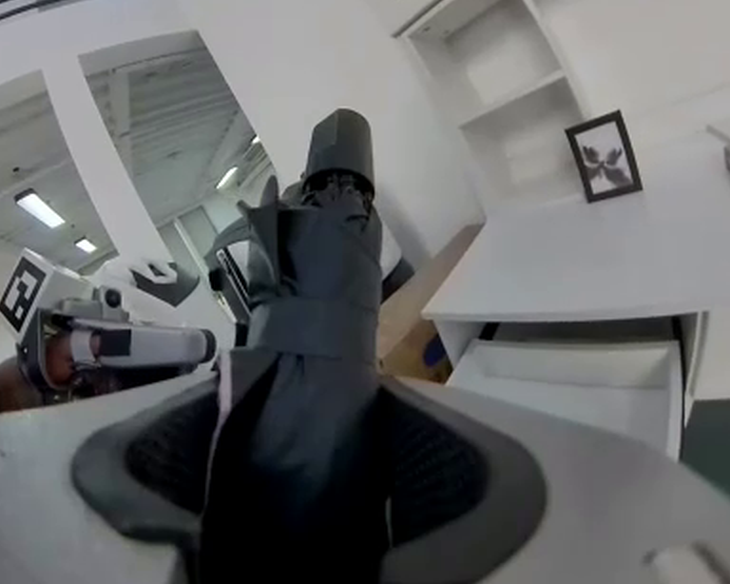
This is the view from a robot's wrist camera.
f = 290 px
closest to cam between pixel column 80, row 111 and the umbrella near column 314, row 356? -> The umbrella near column 314, row 356
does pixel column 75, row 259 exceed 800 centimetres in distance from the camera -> Nope
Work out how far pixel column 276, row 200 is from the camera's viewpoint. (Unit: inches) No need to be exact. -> Roughly 4 inches
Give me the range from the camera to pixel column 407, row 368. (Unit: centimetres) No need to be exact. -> Roughly 65 centimetres
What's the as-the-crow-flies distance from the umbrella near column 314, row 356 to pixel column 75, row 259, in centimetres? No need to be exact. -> Roughly 601 centimetres
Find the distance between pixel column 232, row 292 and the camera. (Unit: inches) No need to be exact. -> Roughly 39 inches
